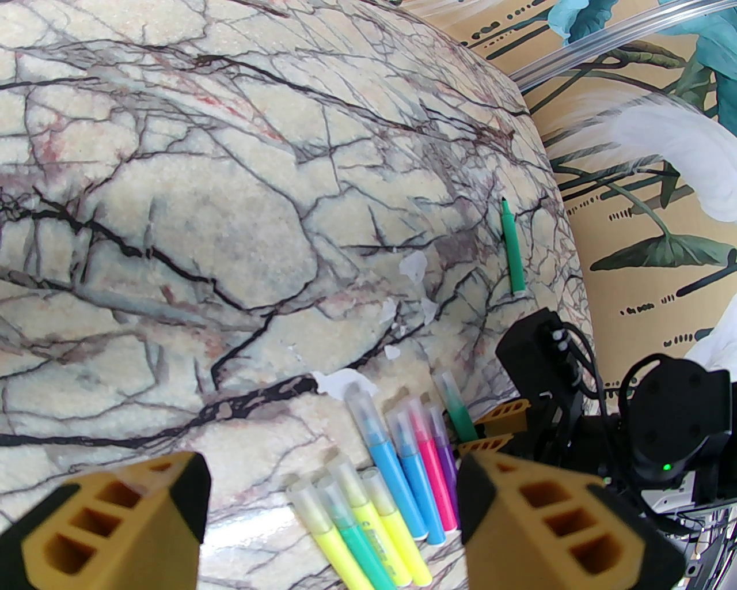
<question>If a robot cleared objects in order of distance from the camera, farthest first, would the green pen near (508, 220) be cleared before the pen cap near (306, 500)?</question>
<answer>Yes</answer>
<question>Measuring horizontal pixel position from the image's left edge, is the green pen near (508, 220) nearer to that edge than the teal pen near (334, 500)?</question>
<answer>No</answer>
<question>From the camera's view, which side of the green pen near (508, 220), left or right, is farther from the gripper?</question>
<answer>Right</answer>
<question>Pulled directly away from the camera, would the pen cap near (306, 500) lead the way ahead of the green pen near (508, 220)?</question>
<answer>No</answer>
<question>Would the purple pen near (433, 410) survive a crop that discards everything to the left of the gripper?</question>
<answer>Yes</answer>
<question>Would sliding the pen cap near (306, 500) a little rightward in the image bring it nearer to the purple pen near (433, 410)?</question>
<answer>Yes</answer>
